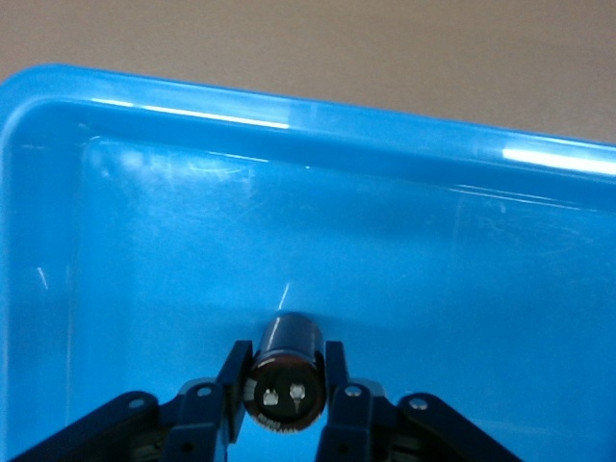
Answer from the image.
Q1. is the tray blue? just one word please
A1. yes

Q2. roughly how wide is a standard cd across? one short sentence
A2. a standard cd is about 12 cm across.

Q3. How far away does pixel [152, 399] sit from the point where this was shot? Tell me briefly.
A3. About 11 cm from the camera.

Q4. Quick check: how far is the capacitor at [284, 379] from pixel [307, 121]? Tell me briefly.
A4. 9 cm or so.

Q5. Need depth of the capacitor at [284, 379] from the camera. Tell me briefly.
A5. 13 cm or so.

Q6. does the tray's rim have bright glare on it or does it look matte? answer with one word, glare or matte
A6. glare

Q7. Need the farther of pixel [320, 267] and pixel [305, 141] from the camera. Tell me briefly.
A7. That's pixel [320, 267].

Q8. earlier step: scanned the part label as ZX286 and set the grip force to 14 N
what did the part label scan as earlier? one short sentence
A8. the part label scanned as ZX286.

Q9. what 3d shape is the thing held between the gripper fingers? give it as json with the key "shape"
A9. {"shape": "cylinder"}

